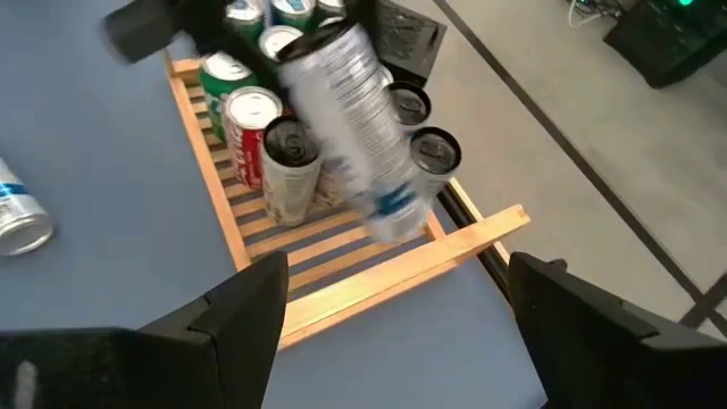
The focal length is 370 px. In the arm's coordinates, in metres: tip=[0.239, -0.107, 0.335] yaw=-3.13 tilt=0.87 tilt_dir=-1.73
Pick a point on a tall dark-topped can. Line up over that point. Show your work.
Tall dark-topped can: at (435, 145)
Where the gripper would land: (317, 366)
Error right in the image ≈ 0.090 m
Error up in the image ≈ 0.188 m
Image right, in the arm's axes = (cos(yaw), sin(yaw)) = (cos(-3.13), sin(-3.13)) = (-1.000, -0.012)
Image up, in the arm's axes = (-sin(yaw), cos(yaw)) = (0.012, -1.000)
Move = error right * image right + error up * image up = 0.090 * (-1.000, -0.012) + 0.188 * (0.012, -1.000) = (-0.088, -0.189) m
Goal = tip + move = (0.239, -0.107) + (-0.088, -0.189) = (0.151, -0.296) m
Length of the move = sqrt((-0.088)^2 + (-0.189)^2) = 0.208 m
Lined up before moving (within 0.02 m)? 0.208 >= 0.02, so no
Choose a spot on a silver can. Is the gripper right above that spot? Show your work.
Silver can: at (329, 68)
Where the gripper would land: (317, 366)
Error right in the image ≈ -0.023 m, ignoring height (the point only appears right of the landing spot because of the viewpoint)
Error up in the image ≈ 0.139 m
Image right, in the arm's axes = (cos(yaw), sin(yaw)) = (cos(-3.13), sin(-3.13)) = (-1.000, -0.012)
Image up, in the arm's axes = (-sin(yaw), cos(yaw)) = (0.012, -1.000)
Move = error right * image right + error up * image up = -0.023 * (-1.000, -0.012) + 0.139 * (0.012, -1.000) = (0.025, -0.139) m
Goal = tip + move = (0.239, -0.107) + (0.025, -0.139) = (0.264, -0.246) m
Length of the move = sqrt(0.025^2 + (-0.139)^2) = 0.141 m
Lined up (within 0.02 m)? 0.141 >= 0.02, so no
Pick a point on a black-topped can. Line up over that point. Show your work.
Black-topped can: at (412, 102)
Where the gripper would land: (317, 366)
Error right in the image ≈ 0.069 m
Error up in the image ≈ 0.237 m
Image right, in the arm's axes = (cos(yaw), sin(yaw)) = (cos(-3.13), sin(-3.13)) = (-1.000, -0.012)
Image up, in the arm's axes = (-sin(yaw), cos(yaw)) = (0.012, -1.000)
Move = error right * image right + error up * image up = 0.069 * (-1.000, -0.012) + 0.237 * (0.012, -1.000) = (-0.066, -0.238) m
Goal = tip + move = (0.239, -0.107) + (-0.066, -0.238) = (0.173, -0.345) m
Length of the move = sqrt((-0.066)^2 + (-0.238)^2) = 0.247 m
Lined up before moving (within 0.02 m)? 0.247 >= 0.02, so no
